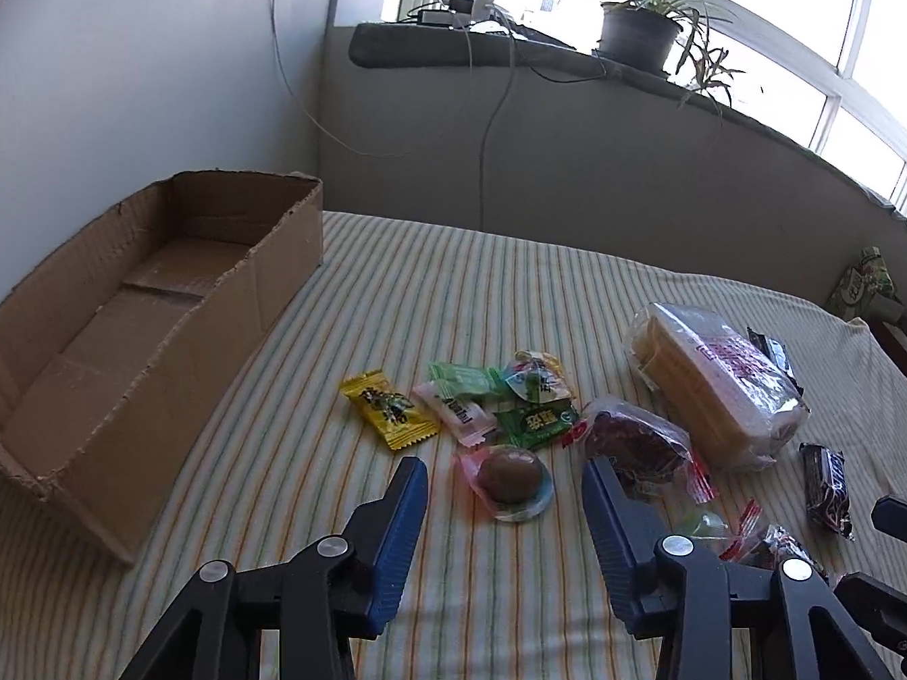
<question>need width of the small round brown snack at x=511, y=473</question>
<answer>2.8 cm</answer>
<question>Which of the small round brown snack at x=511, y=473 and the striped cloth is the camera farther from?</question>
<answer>the small round brown snack</answer>
